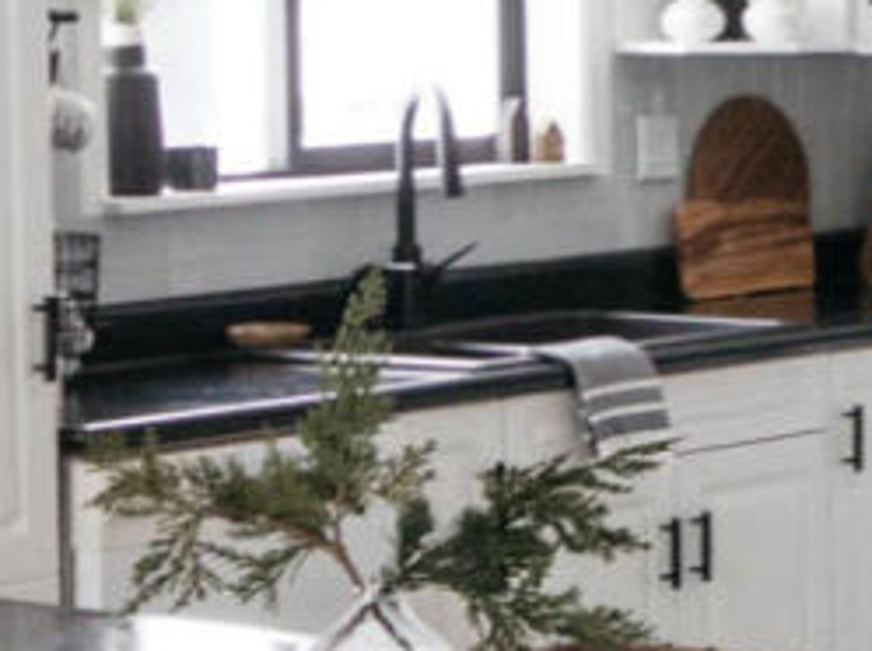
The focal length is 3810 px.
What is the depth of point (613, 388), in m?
5.797
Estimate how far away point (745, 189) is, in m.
6.996
